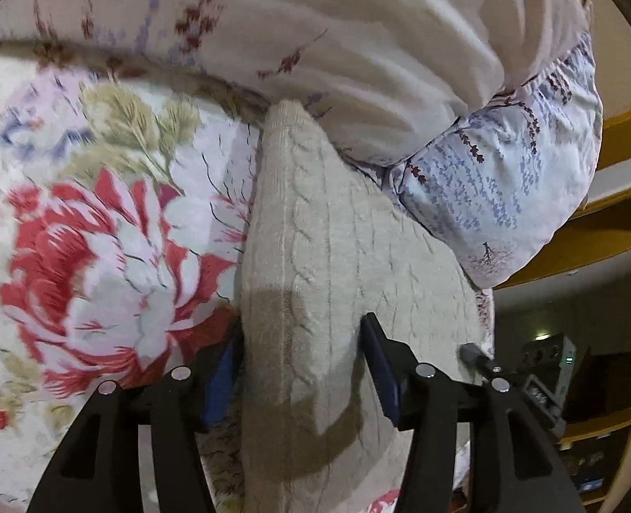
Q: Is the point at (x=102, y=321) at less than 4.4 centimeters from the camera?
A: No
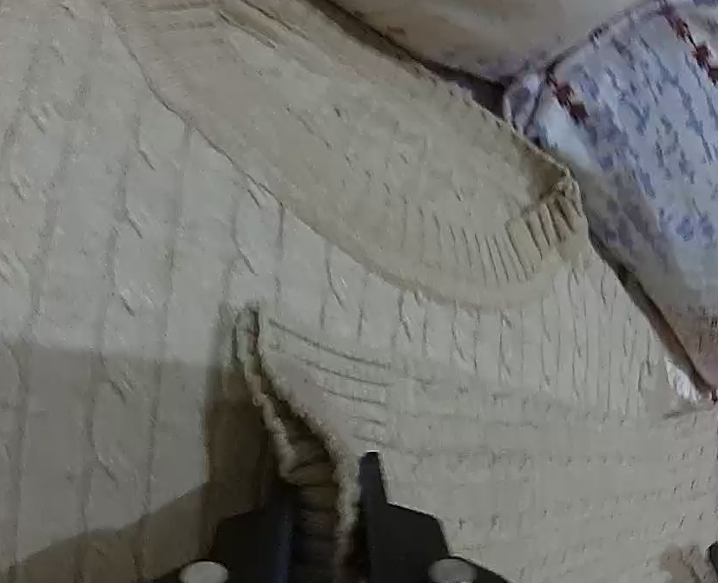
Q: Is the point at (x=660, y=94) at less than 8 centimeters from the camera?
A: No
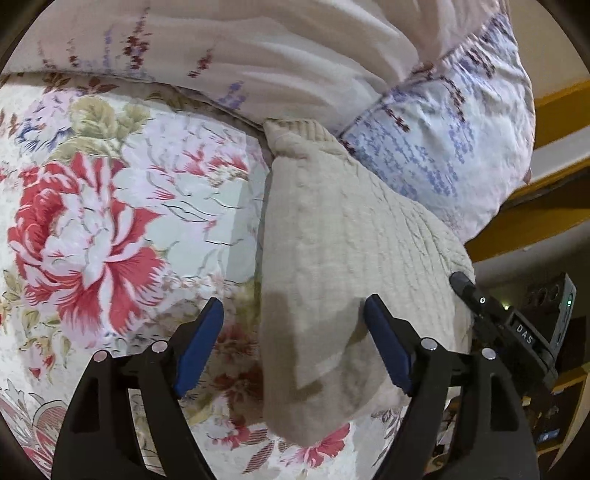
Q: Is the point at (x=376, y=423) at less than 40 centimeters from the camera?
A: Yes
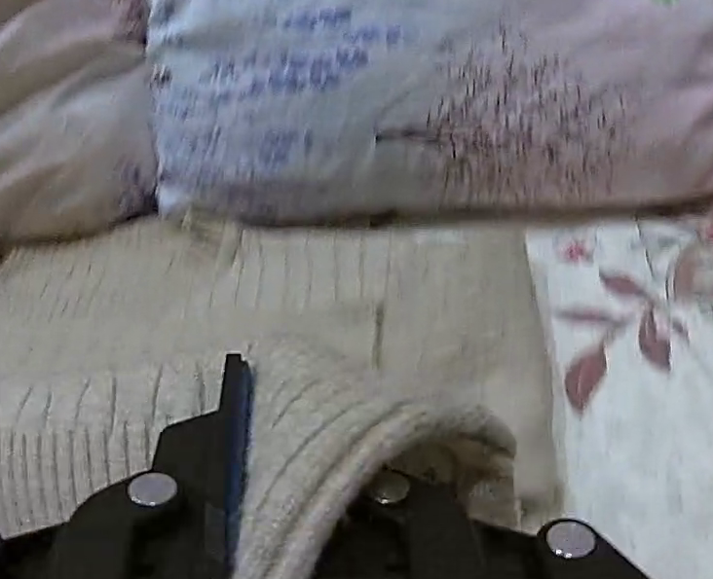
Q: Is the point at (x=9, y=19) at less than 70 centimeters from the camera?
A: Yes
